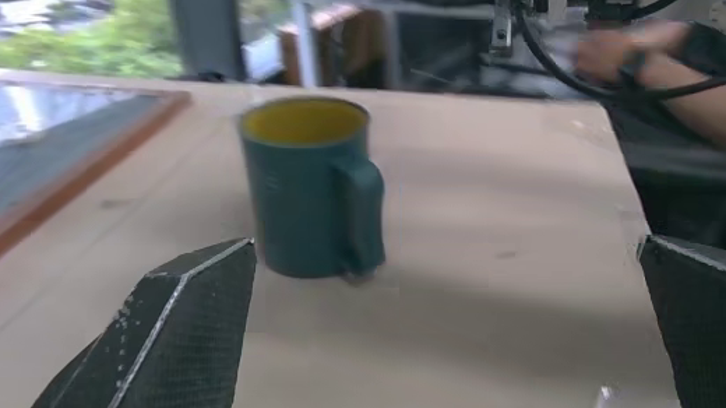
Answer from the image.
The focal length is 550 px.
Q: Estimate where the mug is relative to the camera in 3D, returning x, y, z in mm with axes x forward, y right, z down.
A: (306, -45, -21)
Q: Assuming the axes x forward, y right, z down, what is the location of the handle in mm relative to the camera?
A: (301, -21, -27)
